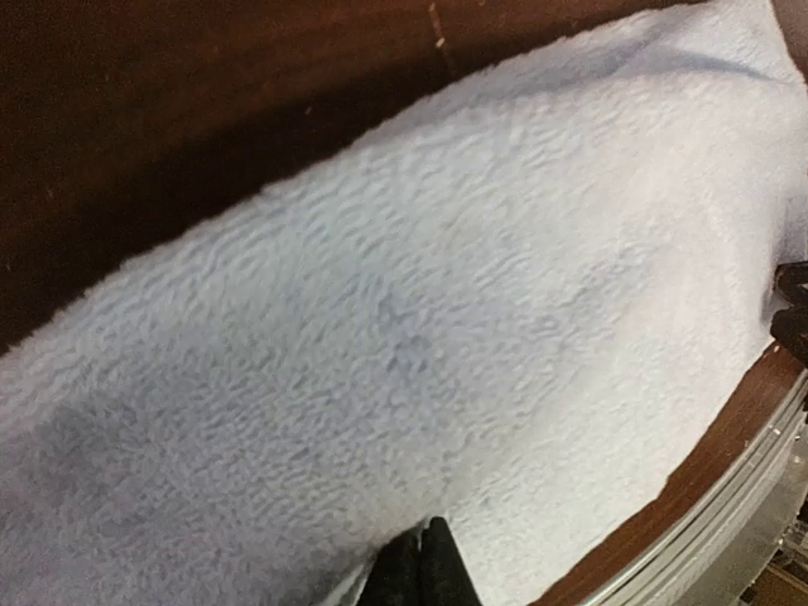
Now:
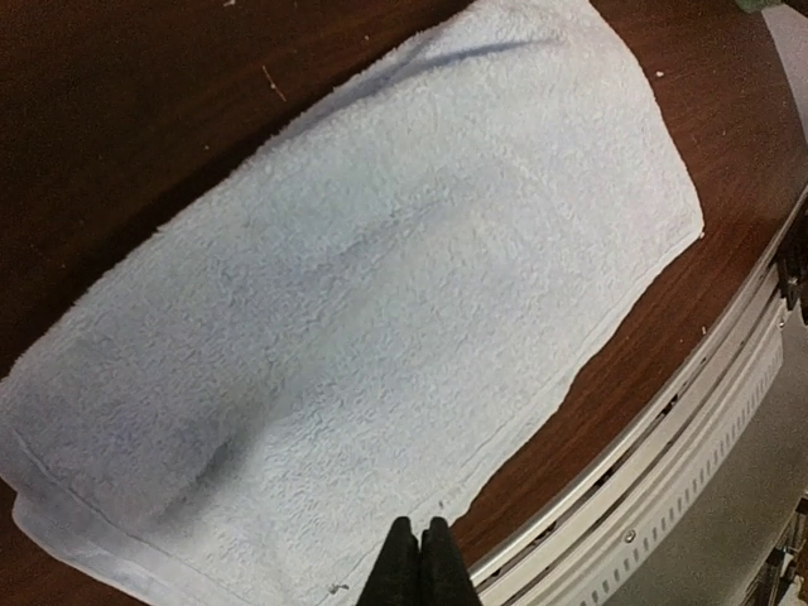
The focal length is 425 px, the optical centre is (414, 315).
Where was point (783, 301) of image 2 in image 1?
[803, 414]
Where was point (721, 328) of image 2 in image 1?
[757, 442]
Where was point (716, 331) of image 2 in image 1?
[753, 445]
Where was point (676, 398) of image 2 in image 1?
[703, 509]
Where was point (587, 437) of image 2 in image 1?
[627, 550]
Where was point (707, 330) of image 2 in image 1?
[748, 444]
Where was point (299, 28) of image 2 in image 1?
out of view
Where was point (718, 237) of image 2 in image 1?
[785, 353]
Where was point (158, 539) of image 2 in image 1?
out of view
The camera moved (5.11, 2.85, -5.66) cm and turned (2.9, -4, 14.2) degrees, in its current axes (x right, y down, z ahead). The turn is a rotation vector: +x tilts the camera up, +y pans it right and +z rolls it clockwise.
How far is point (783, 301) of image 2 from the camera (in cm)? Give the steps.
Same point in image 1: (803, 414)
Lens distortion: too large to triangulate
Estimated depth ~ 32.3 cm
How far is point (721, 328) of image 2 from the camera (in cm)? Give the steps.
Same point in image 1: (757, 442)
Lens distortion: too large to triangulate
Estimated depth ~ 27.3 cm
